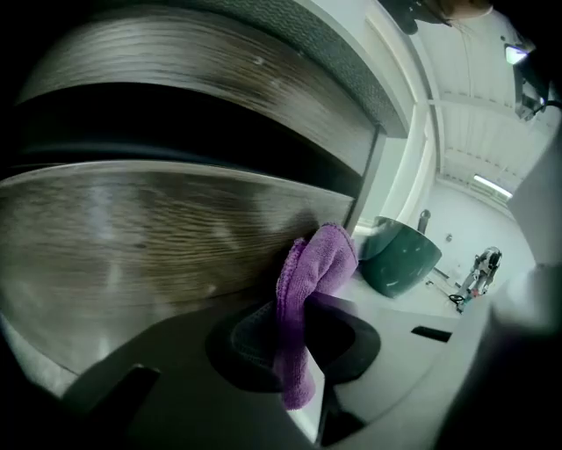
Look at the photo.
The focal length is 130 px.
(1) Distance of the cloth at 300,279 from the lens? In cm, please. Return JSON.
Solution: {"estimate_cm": 8.5}
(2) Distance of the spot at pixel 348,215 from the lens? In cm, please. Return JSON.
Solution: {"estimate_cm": 11.9}
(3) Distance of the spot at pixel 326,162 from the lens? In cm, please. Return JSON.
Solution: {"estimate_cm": 9.1}
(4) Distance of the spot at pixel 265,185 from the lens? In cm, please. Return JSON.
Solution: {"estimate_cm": 6.2}
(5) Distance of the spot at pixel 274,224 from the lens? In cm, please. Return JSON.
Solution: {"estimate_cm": 7.4}
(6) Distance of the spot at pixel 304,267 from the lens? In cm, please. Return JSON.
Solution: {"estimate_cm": 8.8}
